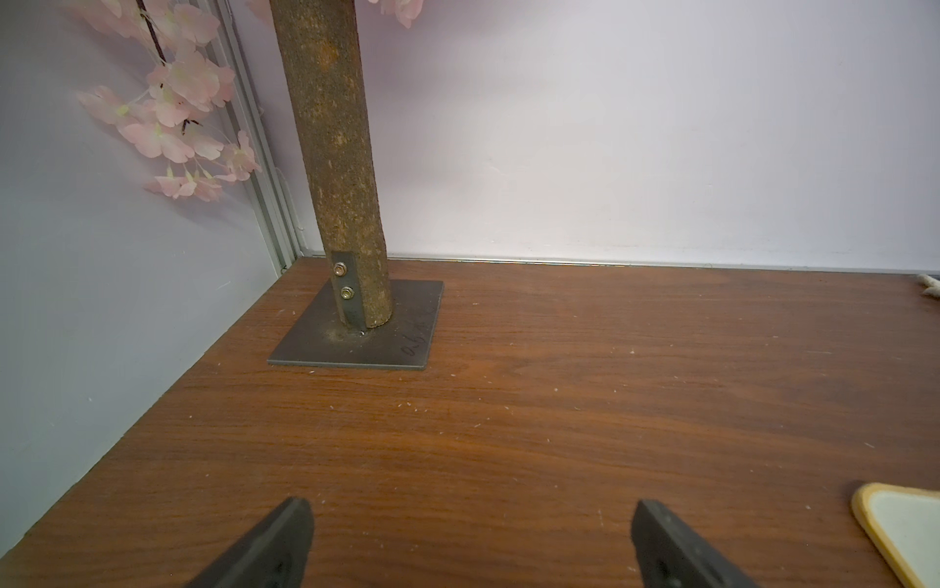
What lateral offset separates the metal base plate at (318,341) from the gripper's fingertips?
Left 0.14 m.
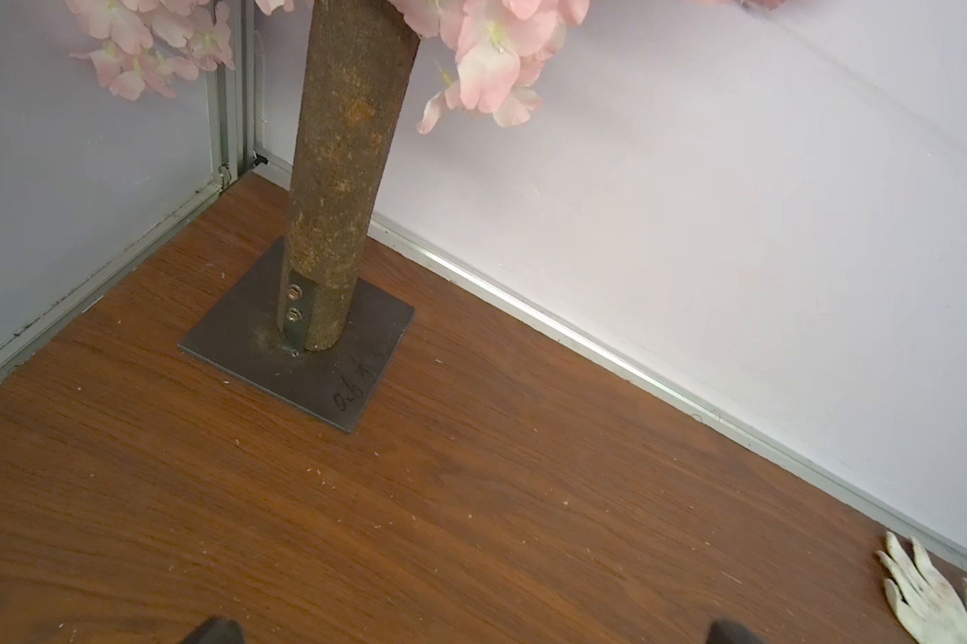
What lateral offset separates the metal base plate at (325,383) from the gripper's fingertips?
Left 0.12 m.
